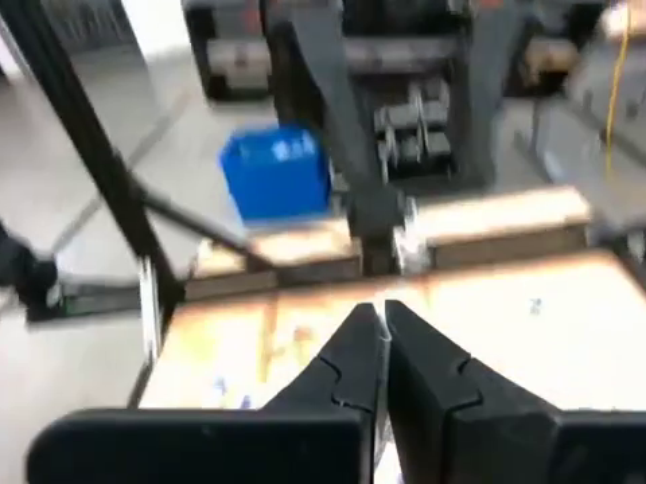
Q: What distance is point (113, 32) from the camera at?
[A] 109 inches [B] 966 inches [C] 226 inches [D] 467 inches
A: C
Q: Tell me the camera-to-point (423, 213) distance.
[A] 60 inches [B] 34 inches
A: B
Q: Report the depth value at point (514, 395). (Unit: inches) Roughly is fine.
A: 2 inches
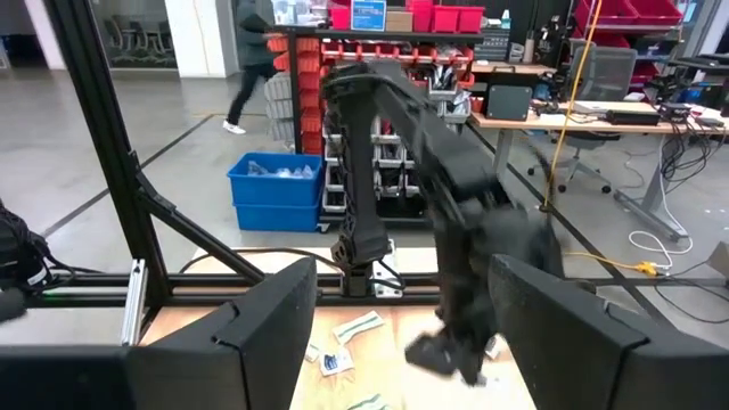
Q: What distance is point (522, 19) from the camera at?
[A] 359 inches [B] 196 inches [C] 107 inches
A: B
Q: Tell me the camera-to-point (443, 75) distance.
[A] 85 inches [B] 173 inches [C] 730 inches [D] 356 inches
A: A
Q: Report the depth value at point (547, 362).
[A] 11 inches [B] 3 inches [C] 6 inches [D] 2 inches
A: B
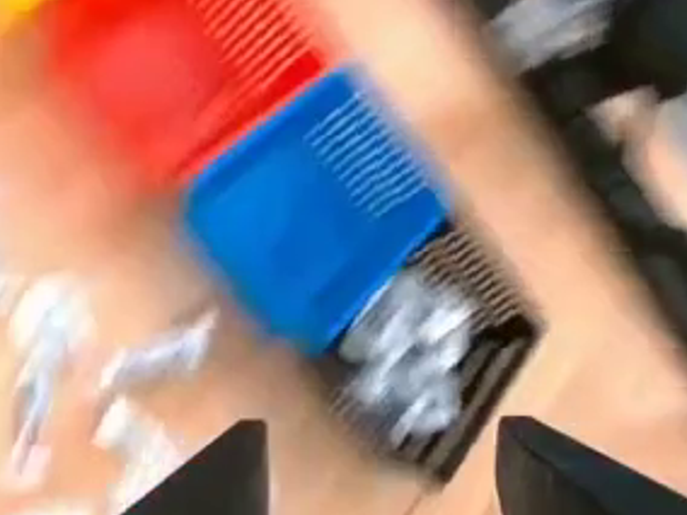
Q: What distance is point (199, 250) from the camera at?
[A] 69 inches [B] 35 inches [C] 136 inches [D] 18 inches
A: D
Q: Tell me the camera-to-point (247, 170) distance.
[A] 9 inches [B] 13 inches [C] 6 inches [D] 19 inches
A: D
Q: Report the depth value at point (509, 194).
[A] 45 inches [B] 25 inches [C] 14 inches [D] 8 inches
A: B
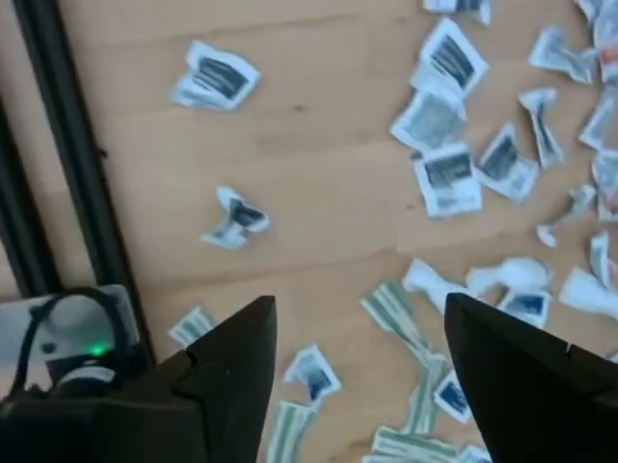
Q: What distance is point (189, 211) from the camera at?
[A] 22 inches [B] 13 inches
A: B
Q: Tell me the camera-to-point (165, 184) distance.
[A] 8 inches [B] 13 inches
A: B
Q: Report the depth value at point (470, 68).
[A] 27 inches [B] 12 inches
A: B
